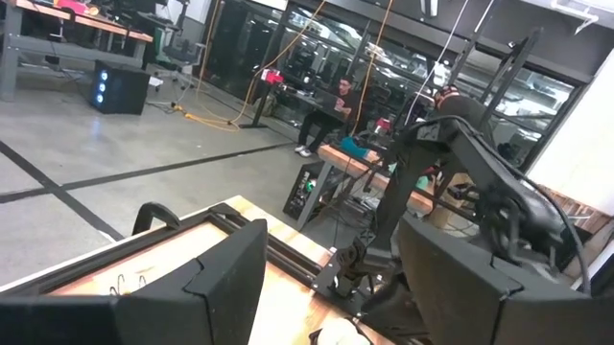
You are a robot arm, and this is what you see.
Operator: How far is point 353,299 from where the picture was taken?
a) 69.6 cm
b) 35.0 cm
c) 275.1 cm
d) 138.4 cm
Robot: a)
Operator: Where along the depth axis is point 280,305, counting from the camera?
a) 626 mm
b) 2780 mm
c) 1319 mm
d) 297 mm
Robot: a)
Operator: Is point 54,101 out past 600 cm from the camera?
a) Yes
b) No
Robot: b)
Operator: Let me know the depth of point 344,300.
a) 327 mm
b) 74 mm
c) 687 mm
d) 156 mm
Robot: c)
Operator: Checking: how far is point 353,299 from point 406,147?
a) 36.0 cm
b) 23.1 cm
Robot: a)
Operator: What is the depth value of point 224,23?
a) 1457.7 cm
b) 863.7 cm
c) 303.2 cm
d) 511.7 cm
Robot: d)
